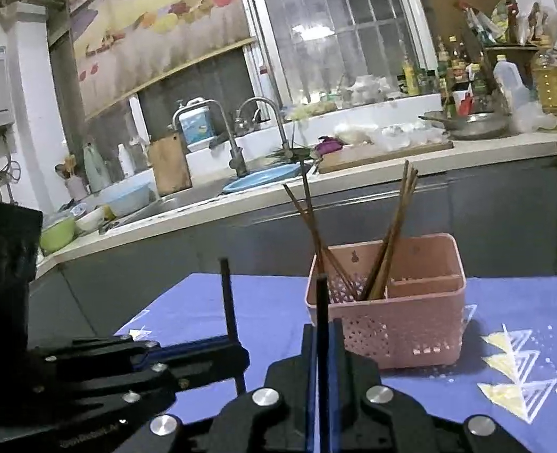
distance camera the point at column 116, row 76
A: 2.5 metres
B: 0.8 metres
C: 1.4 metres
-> C
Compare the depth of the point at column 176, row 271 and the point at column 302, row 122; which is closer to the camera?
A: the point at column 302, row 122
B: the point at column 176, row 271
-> B
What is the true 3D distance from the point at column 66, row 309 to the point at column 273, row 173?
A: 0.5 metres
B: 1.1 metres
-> B
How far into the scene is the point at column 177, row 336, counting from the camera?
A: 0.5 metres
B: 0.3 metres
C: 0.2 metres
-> A
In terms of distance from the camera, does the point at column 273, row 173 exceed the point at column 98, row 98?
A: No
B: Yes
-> A
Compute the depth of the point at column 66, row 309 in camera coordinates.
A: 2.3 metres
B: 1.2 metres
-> B
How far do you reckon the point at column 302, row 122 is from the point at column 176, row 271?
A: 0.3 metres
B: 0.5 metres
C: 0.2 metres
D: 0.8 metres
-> D
